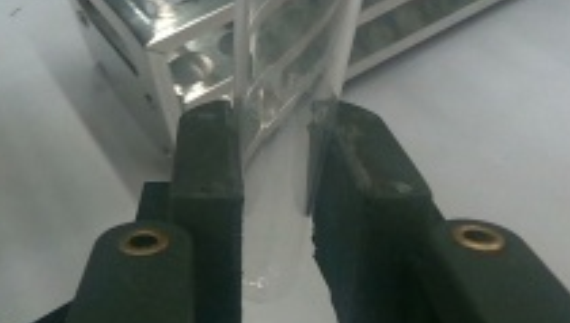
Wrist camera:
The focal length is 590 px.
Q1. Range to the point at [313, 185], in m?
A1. Measured from the camera, the point at [313, 185] is 0.094 m away.

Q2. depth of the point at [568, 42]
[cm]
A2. In camera coordinates, the point at [568, 42] has a depth of 27.9 cm.

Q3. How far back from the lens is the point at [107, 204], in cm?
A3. In this image, the depth of the point at [107, 204] is roughly 23.5 cm.

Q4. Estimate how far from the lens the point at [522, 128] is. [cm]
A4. From where the picture was taken, the point at [522, 128] is about 24.8 cm away.

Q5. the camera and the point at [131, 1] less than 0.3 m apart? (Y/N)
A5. Y.

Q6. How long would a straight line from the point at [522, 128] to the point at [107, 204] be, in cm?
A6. Going straight from the point at [522, 128] to the point at [107, 204] covers 17.1 cm.

